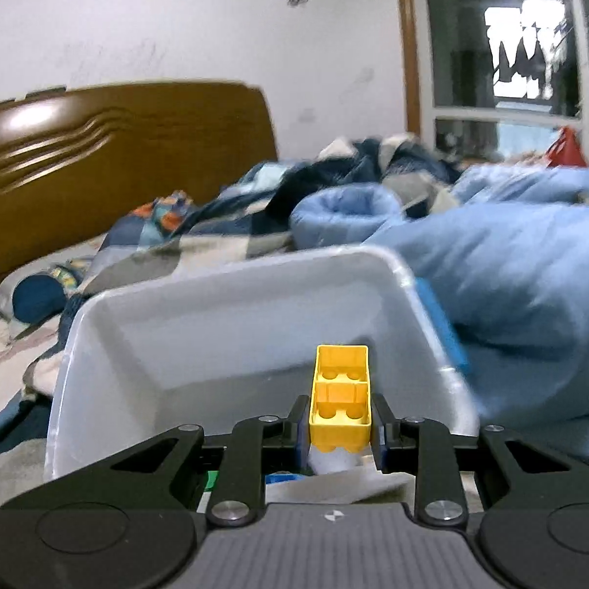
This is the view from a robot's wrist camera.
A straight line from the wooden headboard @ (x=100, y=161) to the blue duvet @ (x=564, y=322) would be 136.9cm long.
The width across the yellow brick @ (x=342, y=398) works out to 2.2cm.
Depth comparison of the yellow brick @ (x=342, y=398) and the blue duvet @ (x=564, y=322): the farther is the blue duvet.
